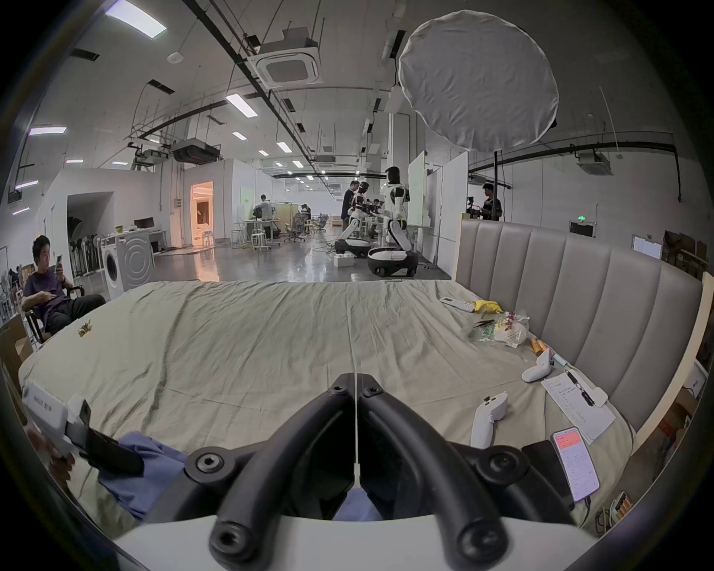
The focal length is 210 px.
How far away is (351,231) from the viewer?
13.705ft

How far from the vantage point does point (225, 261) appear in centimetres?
410.3

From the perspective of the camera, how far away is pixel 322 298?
84.8 centimetres

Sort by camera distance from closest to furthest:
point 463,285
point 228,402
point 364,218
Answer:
point 228,402, point 463,285, point 364,218

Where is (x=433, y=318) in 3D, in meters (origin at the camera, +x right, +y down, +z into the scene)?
(0.259, 0.112, 0.687)

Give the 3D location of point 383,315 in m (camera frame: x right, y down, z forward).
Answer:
(0.089, 0.101, 0.715)

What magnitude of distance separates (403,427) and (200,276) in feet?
13.44

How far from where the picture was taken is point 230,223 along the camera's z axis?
586.0cm

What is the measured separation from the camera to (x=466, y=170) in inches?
86.71

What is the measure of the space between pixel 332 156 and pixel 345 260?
17.427 feet

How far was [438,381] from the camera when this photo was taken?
16.02 inches

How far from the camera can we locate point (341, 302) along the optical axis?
0.82 meters

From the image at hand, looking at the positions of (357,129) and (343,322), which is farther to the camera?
(357,129)

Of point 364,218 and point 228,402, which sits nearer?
point 228,402

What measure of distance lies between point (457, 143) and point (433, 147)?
5802 mm

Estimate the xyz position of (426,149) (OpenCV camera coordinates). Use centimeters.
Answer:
(209.7, -413.1, 532.2)

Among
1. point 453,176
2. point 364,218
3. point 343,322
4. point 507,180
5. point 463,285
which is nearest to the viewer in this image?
point 343,322

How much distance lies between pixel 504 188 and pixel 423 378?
26.252 ft

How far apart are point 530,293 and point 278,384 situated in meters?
0.79

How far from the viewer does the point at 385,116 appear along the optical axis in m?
5.21

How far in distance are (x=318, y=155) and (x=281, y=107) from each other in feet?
8.60

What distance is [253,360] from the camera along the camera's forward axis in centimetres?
44.8

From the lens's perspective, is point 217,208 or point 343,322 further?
point 217,208
